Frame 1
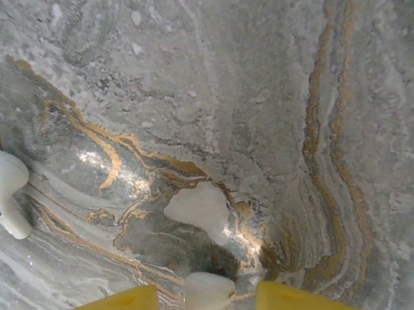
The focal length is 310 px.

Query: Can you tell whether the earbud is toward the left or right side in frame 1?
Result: Left
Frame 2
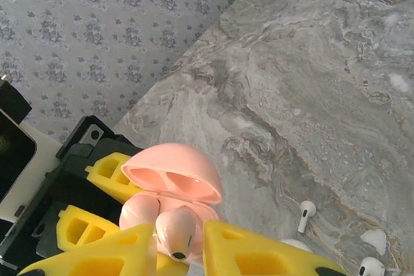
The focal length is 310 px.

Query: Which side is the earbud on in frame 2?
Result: Right
